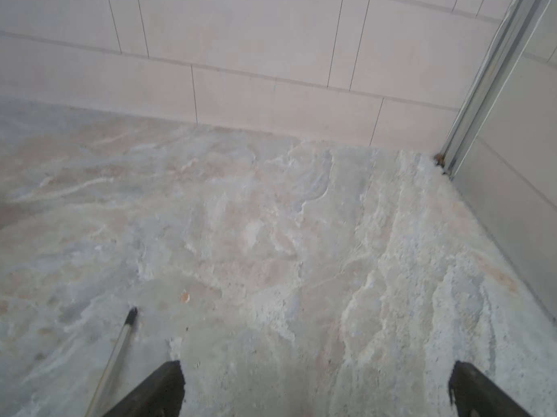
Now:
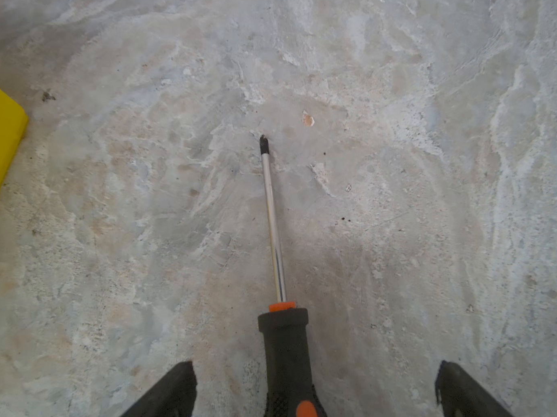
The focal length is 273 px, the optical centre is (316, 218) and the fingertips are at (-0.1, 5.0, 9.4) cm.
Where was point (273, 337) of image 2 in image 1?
out of view
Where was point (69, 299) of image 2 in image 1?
out of view
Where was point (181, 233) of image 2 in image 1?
out of view
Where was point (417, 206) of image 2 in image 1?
[257, 389]
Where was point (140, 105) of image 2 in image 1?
[39, 270]
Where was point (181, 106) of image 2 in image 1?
[76, 274]
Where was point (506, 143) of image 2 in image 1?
[352, 333]
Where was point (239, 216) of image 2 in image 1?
[72, 387]
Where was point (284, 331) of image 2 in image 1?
out of view
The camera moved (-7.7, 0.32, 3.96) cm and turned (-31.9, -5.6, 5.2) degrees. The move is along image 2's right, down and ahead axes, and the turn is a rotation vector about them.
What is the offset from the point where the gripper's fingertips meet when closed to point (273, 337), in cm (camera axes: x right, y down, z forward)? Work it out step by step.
Same point in image 1: out of view, so can't triangulate
Estimated depth ≈ 12.6 cm
Right of the camera ≈ -2.0 cm
Down from the camera ≈ 5.1 cm
Offset = (right, down, depth) - fingertips = (-2.0, 5.1, 12.6) - (-0.1, 5.0, 9.4) = (-1.9, 0.1, 3.2) cm
Between the fingers? no
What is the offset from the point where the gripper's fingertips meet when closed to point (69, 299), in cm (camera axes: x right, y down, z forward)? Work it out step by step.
Same point in image 1: out of view, so can't triangulate
Estimated depth ≈ 14.7 cm
Right of the camera ≈ -13.3 cm
Down from the camera ≈ 4.1 cm
Offset = (right, down, depth) - fingertips = (-13.3, 4.1, 14.7) - (-0.1, 5.0, 9.4) = (-13.2, -0.9, 5.3) cm
Between the fingers? no
